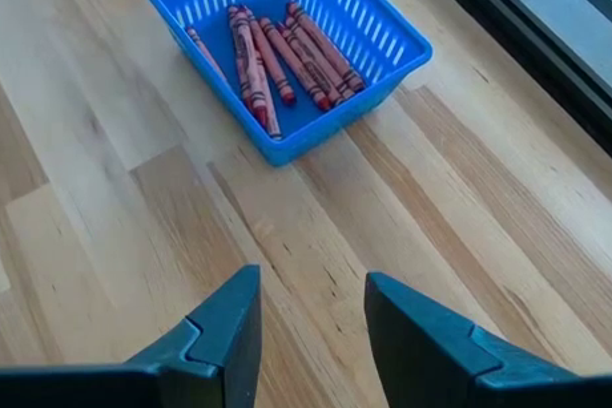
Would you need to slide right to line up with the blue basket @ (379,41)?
yep
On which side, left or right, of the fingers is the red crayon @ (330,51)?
right
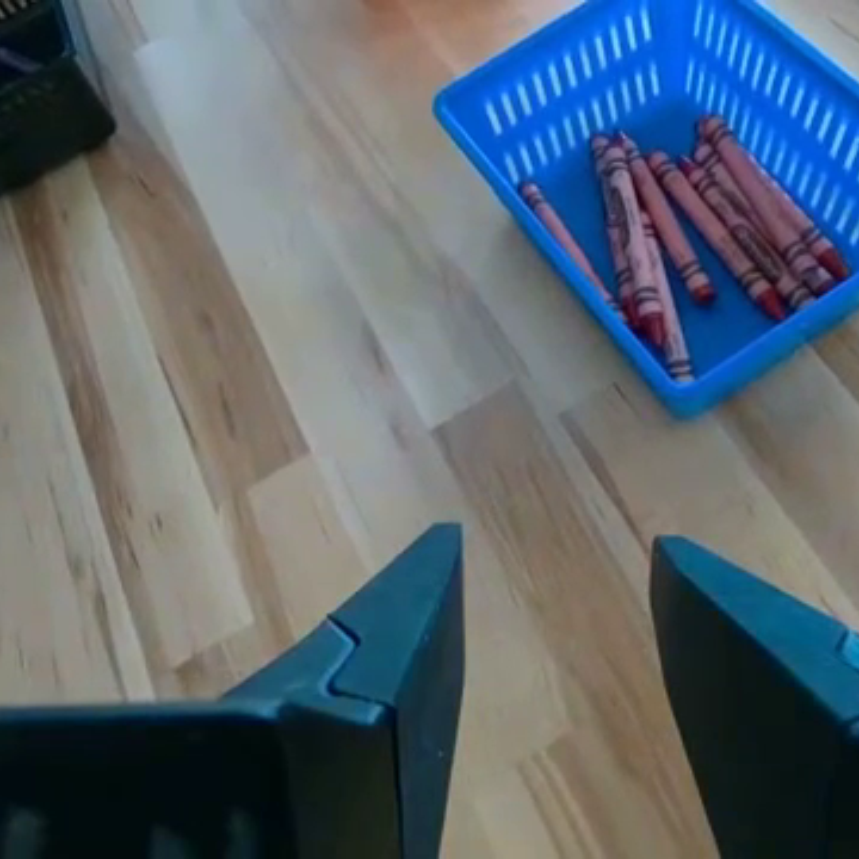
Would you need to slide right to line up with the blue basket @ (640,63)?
yep
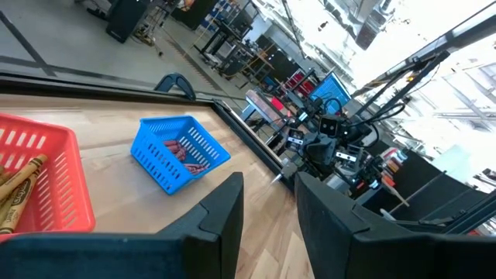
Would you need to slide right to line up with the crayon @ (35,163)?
nope
